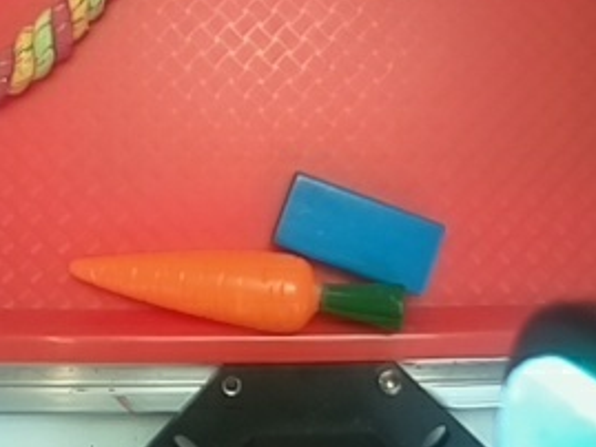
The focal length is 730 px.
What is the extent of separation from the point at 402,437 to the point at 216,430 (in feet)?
0.222

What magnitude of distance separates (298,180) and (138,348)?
8.8 centimetres

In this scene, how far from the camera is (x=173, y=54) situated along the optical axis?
0.288m

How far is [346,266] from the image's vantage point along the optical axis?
0.283 m

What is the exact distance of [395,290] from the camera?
0.282 meters

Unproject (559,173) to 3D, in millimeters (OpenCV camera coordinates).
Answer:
(107, -20, 304)

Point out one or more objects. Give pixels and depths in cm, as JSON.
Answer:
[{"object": "carrot", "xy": [213, 288], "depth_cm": 27.4}]

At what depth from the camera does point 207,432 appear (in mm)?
274

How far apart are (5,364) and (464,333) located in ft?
0.572

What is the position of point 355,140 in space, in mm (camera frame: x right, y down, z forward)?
(23, -33, 296)

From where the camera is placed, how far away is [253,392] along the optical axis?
10.95 inches

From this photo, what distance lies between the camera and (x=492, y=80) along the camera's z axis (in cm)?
30.2

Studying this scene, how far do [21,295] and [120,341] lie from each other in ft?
0.150

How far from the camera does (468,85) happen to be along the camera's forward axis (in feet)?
0.987

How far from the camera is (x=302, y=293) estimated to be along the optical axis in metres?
0.274
